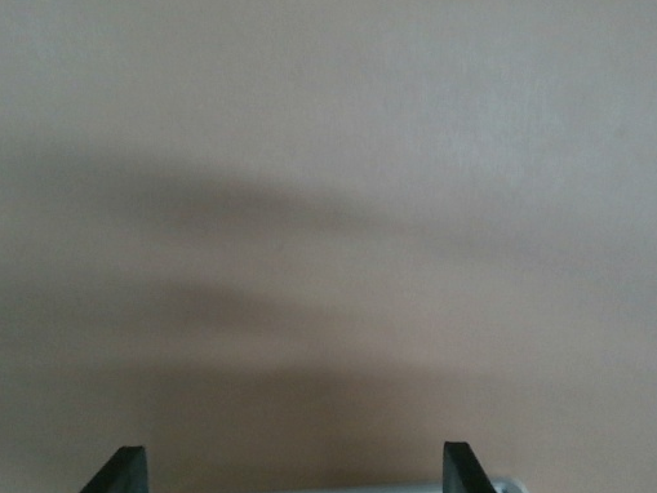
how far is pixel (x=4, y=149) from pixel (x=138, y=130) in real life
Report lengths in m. 0.088 m
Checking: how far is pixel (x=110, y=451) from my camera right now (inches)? 14.5 in
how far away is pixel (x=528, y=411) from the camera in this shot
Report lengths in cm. 36.6 cm
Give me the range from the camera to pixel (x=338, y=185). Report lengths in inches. 13.1 in
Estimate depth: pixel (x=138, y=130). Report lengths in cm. 32.3 cm
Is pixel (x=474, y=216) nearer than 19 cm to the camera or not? no
